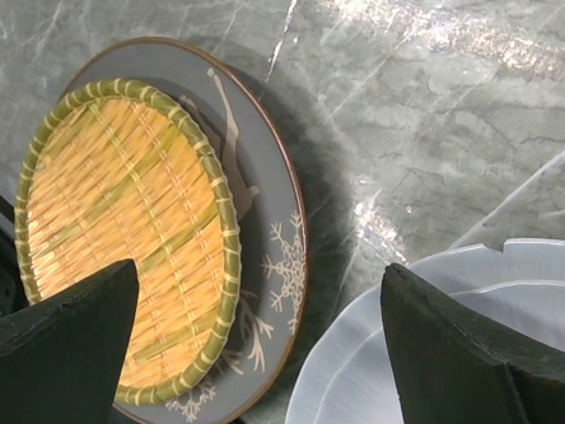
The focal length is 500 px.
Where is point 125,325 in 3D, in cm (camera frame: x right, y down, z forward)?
(-4.4, 3.2, 13.8)

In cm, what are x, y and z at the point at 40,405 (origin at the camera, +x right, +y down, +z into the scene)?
(-4.4, 3.5, 8.9)

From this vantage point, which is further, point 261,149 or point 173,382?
point 173,382

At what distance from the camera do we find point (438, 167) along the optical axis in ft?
0.674

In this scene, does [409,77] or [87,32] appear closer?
[409,77]

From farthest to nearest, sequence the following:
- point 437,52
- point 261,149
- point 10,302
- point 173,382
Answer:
point 10,302
point 173,382
point 261,149
point 437,52

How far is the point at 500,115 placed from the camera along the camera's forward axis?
19.1cm

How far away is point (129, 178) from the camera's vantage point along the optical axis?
10.85 inches

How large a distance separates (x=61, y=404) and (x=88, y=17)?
0.942ft

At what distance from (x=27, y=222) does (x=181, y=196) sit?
12.9 centimetres

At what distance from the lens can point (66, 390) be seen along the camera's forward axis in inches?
3.92

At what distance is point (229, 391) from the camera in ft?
0.823

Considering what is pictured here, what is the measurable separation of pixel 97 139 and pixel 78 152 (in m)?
0.019

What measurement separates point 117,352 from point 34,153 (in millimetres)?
215

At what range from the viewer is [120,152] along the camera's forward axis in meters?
0.276

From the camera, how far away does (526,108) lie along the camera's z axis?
18.6 centimetres

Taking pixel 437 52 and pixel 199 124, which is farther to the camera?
pixel 199 124

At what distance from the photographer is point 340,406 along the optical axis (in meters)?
0.186

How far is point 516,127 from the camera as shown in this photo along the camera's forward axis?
0.619ft

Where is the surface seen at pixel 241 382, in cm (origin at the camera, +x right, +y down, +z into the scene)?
(-2.1, 8.4, 24.6)

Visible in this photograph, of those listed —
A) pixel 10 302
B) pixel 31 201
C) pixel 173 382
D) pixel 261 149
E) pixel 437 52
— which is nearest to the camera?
pixel 437 52

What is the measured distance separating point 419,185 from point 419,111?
1.20 inches

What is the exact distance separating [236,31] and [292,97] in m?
0.050
